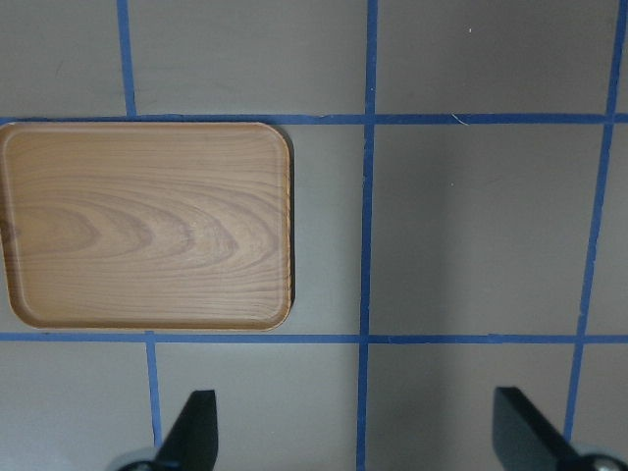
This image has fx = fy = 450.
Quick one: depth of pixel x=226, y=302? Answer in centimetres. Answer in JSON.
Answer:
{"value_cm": 50.2}
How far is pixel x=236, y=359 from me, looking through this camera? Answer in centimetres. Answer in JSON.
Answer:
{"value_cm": 51.8}
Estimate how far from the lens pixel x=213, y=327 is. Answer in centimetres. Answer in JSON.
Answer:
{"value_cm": 50.9}
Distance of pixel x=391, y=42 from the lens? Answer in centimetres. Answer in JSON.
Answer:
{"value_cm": 44.5}
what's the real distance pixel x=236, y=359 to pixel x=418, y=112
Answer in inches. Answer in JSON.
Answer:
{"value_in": 13.1}
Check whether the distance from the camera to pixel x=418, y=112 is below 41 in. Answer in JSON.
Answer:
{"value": true}
